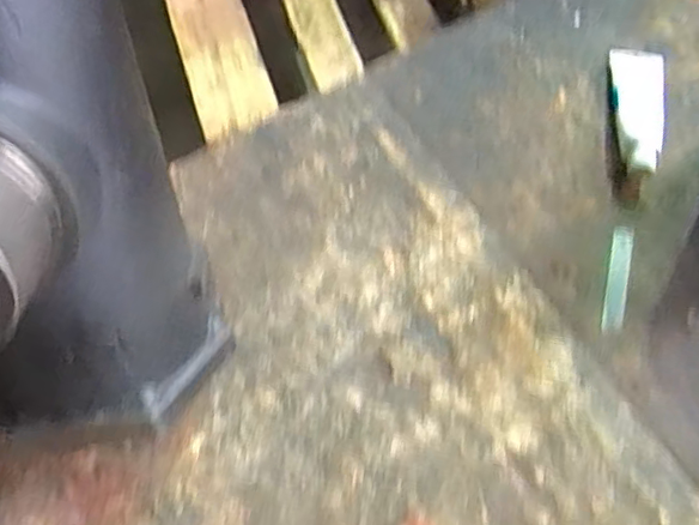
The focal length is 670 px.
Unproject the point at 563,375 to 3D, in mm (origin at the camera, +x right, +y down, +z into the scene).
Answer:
(182, 96, 569)

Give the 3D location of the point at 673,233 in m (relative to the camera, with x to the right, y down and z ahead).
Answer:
(0.297, -0.027, 0.613)

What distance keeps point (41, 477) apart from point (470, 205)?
0.449 m

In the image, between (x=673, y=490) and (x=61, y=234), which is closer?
(x=61, y=234)

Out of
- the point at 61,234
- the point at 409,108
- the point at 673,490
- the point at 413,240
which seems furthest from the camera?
the point at 409,108

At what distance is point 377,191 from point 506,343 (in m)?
0.192

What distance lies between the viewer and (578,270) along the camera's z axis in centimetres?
60.3

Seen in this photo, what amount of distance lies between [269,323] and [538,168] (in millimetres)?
299

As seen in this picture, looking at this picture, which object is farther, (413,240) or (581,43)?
(581,43)

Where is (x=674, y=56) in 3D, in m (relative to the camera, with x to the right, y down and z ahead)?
(0.333, -0.210, 0.685)

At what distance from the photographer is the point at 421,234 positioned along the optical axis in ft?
2.064

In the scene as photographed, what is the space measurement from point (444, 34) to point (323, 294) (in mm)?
330

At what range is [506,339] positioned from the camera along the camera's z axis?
58.4cm

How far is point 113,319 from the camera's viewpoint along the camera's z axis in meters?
0.453

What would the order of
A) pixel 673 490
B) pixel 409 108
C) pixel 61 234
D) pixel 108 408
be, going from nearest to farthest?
pixel 61 234, pixel 108 408, pixel 673 490, pixel 409 108

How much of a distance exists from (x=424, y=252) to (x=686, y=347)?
0.241 metres

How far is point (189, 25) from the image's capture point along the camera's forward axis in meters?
1.236

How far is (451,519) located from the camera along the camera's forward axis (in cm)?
53.2

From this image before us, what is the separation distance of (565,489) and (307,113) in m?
0.434

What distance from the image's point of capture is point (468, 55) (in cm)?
71.0

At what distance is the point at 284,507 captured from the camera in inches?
21.34

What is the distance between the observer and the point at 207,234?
0.643 meters

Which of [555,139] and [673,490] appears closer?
[673,490]
